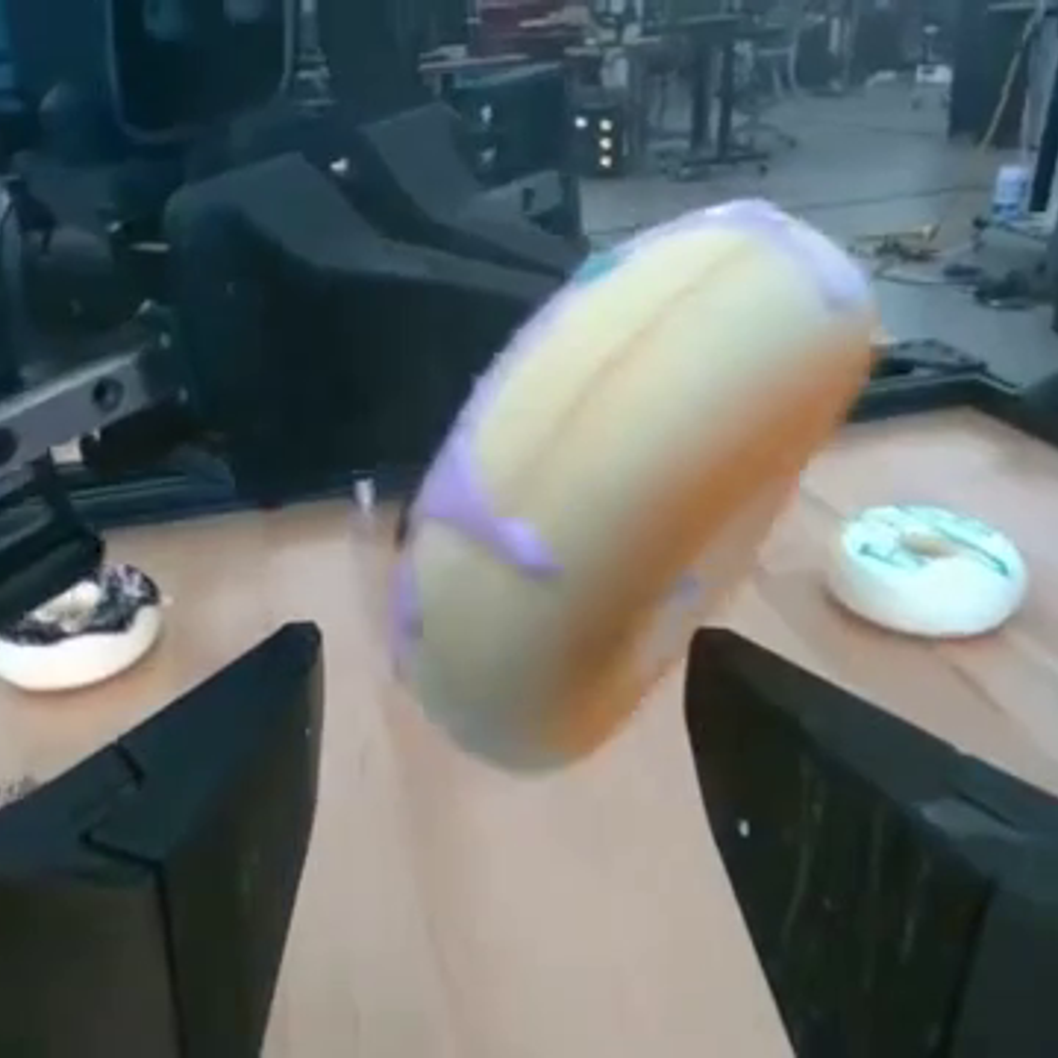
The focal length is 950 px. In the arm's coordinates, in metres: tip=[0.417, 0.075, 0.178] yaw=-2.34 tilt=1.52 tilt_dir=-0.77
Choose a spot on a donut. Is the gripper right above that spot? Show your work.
Donut: at (642, 468)
Going straight down, the gripper lands: below the image
Error right in the image ≈ 0.014 m
Error up in the image ≈ -0.006 m (as if seen from straight overhead; perspective puts the point's pixel above the landing spot)
Image right, in the arm's axes = (cos(yaw), sin(yaw)) = (cos(-2.34), sin(-2.34)) = (-0.696, -0.718)
Image up, in the arm's axes = (-sin(yaw), cos(yaw)) = (0.718, -0.696)
Move = error right × image right + error up × image up = 0.014 × (-0.696, -0.718) + (-0.006) × (0.718, -0.696) = (-0.014, -0.006) m
Target = tip + move = (0.417, 0.075) + (-0.014, -0.006) = (0.403, 0.069) m
Length of the move = √((-0.014)² + (-0.006)²) = 0.015 m
Lined up (within 0.02 m)? 0.015 < 0.02, so yes
